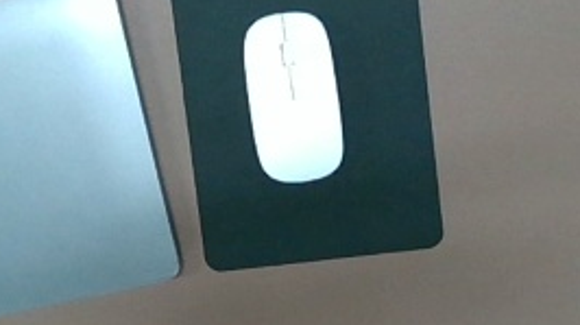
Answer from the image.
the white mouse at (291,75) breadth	60mm.
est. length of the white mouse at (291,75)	115mm.
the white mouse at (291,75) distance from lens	568mm.
